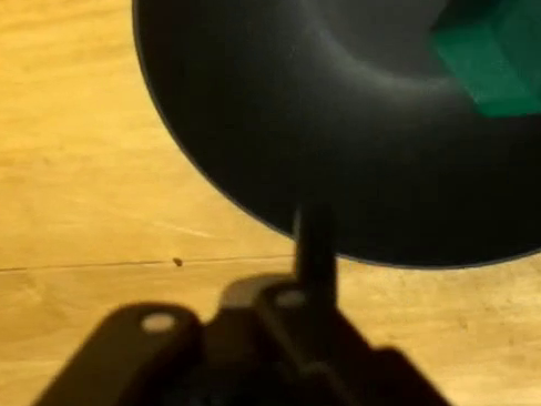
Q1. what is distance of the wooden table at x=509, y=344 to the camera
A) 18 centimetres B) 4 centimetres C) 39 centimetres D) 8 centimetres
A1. C

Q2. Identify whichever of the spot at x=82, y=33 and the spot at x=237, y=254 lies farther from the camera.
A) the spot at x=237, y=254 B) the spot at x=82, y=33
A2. A

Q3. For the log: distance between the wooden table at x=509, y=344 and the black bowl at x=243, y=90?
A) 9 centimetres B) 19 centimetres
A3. B

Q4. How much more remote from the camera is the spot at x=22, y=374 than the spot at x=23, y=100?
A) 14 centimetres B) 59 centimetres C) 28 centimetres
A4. A

